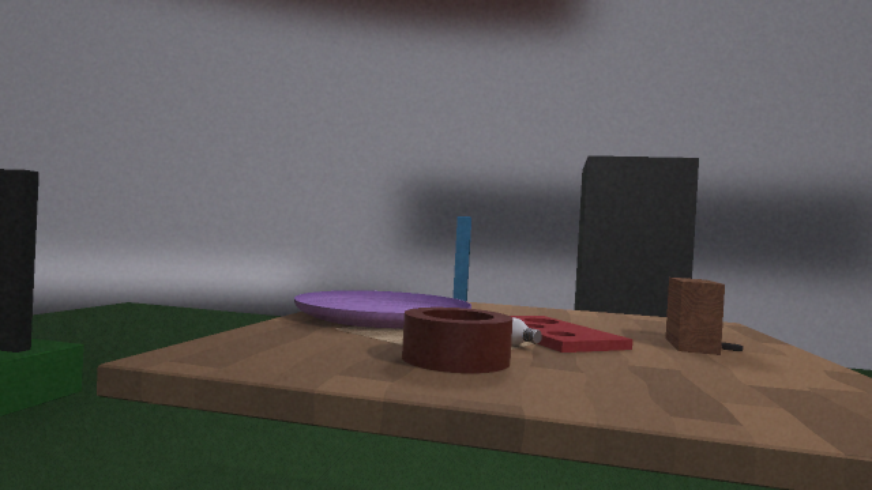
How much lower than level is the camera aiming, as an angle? ~1 degree
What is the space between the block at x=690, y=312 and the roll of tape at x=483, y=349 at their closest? ~259 millimeters
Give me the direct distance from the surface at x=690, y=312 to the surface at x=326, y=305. ~550 millimeters
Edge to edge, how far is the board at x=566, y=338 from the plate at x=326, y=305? ~22 millimeters
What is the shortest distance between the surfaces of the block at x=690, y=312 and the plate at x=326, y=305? ~283 millimeters
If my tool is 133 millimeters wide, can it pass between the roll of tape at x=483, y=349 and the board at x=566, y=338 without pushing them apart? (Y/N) N
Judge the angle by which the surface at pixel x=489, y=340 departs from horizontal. ~90 degrees
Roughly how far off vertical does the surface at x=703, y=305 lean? ~0 degrees
